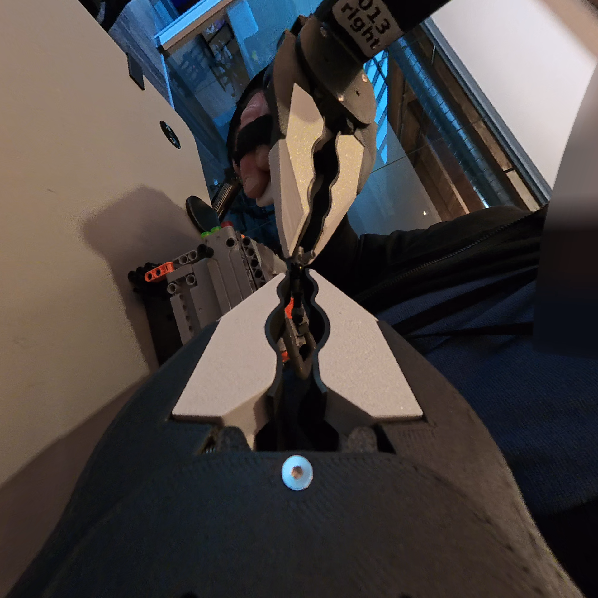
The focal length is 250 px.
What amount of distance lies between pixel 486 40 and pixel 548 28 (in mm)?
355

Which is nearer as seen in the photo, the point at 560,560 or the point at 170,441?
the point at 170,441

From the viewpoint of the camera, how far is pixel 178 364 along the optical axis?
0.077 metres

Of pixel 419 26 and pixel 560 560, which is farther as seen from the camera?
pixel 419 26

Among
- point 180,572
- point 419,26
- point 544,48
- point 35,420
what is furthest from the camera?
point 419,26

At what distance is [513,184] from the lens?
2.210 metres

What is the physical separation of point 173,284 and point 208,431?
0.143 m

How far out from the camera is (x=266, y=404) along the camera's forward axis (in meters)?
0.069

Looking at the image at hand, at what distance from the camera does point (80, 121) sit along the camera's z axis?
20.7cm

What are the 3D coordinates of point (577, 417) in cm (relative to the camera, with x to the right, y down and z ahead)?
(20.4, 8.7, 18.4)

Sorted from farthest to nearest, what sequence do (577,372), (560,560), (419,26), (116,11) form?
(419,26)
(116,11)
(577,372)
(560,560)

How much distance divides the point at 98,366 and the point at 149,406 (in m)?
0.118

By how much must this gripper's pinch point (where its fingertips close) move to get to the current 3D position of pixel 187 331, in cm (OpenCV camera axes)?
(-7.7, 3.8, 2.2)

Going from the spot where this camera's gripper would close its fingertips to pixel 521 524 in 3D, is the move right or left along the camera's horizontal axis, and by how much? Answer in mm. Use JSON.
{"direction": "right", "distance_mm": 40}

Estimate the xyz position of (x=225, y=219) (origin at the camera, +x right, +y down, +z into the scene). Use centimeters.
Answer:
(-83.3, -91.2, 286.3)

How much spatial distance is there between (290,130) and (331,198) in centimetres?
4.4

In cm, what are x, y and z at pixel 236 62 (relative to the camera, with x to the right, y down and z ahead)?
(-82.6, -314.0, 333.5)

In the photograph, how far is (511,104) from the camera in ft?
5.577

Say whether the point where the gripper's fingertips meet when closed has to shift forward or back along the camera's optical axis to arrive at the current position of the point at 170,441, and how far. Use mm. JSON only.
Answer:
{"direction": "back", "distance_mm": 94}

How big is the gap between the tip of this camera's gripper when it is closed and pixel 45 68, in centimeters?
25.8

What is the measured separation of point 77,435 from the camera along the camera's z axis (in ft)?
0.422

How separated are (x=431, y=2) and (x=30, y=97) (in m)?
0.261

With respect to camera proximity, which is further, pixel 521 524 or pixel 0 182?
pixel 0 182

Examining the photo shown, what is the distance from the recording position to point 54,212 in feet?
0.522

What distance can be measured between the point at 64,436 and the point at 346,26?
29.1 cm

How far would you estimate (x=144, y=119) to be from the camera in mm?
300

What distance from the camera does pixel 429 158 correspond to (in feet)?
9.965
